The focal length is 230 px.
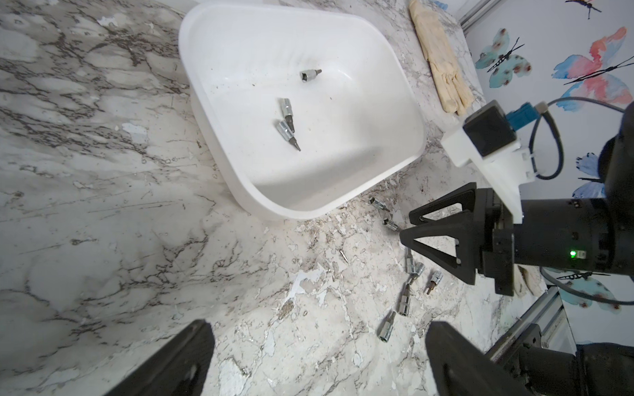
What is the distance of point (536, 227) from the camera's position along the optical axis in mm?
175

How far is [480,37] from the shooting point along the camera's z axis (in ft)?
2.164

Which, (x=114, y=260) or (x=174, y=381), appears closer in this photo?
(x=174, y=381)

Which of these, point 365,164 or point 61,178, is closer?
point 61,178

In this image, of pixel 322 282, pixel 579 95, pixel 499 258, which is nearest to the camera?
pixel 499 258

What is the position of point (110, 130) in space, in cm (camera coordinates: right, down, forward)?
(-15.0, -4.6, 16.8)

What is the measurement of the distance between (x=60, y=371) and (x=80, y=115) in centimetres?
15.1

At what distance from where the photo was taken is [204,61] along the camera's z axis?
198 mm

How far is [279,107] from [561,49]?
0.708m

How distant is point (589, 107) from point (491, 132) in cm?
60.0

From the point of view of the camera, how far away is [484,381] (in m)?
0.063

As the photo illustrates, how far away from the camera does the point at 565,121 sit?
1.769 ft

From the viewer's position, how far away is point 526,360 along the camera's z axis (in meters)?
0.355

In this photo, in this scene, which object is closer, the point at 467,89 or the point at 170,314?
the point at 170,314

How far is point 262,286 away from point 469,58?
0.759 meters

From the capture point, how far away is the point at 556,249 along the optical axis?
167 mm

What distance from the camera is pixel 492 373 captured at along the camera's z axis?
6.5 cm

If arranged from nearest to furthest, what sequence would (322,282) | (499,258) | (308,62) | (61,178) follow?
(61,178), (499,258), (322,282), (308,62)

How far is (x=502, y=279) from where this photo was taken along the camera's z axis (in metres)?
0.183

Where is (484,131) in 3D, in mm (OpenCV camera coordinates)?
(127, -47, 173)

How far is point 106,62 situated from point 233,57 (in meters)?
0.095

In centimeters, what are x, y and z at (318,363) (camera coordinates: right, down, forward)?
(0.1, 14.2, 20.6)

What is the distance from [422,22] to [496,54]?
30.9 centimetres
